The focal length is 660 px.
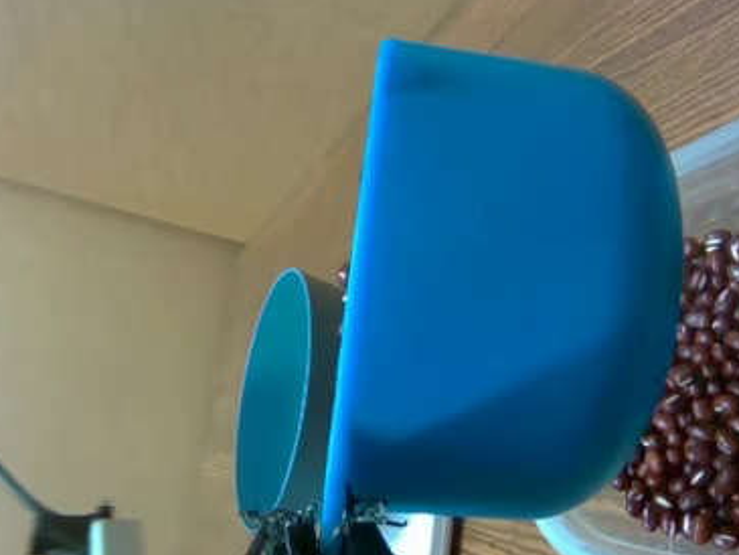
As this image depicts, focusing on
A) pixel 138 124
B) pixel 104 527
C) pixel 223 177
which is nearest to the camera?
pixel 104 527

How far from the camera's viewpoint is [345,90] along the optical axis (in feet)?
2.323

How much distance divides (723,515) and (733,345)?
0.049m

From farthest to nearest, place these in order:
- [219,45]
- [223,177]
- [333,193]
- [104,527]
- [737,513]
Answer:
[223,177] > [333,193] > [219,45] > [104,527] > [737,513]

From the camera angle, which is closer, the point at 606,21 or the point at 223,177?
the point at 606,21

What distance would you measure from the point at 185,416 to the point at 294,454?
95.6cm

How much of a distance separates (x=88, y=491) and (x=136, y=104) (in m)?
0.703

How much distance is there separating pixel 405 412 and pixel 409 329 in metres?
0.012

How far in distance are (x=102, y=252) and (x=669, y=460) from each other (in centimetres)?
120.4

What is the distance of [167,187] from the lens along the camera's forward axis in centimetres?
107.4

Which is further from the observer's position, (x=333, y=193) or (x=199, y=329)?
(x=199, y=329)

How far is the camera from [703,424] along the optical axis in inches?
7.82

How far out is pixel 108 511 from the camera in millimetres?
342

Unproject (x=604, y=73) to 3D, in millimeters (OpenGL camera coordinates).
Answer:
(119, 104, -345)

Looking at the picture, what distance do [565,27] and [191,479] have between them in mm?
1055

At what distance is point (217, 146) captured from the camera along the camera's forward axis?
2.935 ft

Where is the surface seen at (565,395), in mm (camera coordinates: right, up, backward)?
(28, -17, -96)

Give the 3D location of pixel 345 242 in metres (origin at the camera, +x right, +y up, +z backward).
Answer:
(-0.026, 0.036, -0.687)

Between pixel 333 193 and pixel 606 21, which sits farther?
pixel 333 193

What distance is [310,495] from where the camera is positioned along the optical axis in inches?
13.70

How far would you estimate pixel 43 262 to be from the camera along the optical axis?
1.196m

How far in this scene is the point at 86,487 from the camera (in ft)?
3.692

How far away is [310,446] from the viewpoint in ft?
1.111
